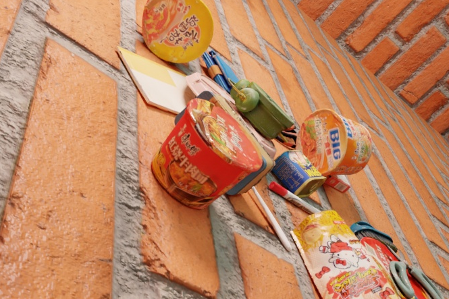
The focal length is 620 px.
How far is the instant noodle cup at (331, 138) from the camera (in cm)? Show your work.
Edges: (299, 143), (372, 143)
Actual size: about 16.3 cm
Size in the image = 372 - 299 = 73 px
Distance = focal length * actual size / size in the image = 620 * 16.3 / 73 = 138.4 cm
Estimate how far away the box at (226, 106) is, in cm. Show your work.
Edges: (197, 95), (260, 181)
Actual size: about 17.5 cm
Size in the image = sqrt((260 - 197)^2 + (181 - 95)^2) = 107 px
Distance = focal length * actual size / size in the image = 620 * 17.5 / 107 = 101.4 cm
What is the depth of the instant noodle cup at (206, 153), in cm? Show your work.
Edges: (167, 192), (238, 122)
Actual size: about 14.5 cm
Size in the image = sqrt((238 - 167)^2 + (192 - 122)^2) = 100 px
Distance = focal length * actual size / size in the image = 620 * 14.5 / 100 = 89.9 cm
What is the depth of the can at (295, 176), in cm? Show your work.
Edges: (280, 154), (315, 192)
Actual size: about 10.2 cm
Size in the image = sqrt((315 - 280)^2 + (192 - 154)^2) = 52 px
Distance = focal length * actual size / size in the image = 620 * 10.2 / 52 = 121.6 cm
